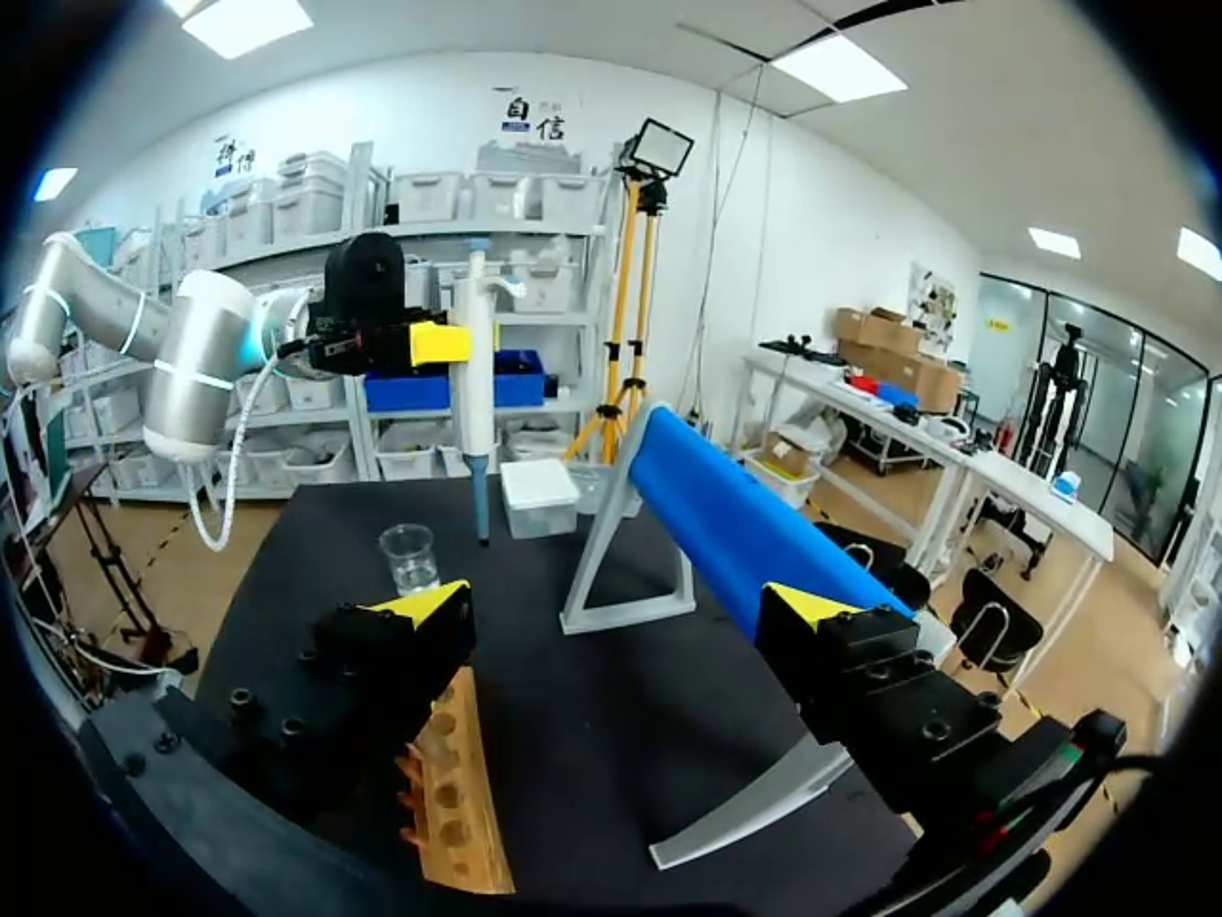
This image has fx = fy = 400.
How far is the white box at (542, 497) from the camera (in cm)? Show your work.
Actual span ≈ 10.6 cm
Edges: (505, 502), (577, 494)
Span in pixels = √((577 - 505)² + (502 - 494)²) = 72 px
Distance from the camera = focal length · actual span / span in pixels = 400 · 10.6 / 72 = 58.9 cm
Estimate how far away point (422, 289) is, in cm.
146.1
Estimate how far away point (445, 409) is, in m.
1.71
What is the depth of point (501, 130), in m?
1.68
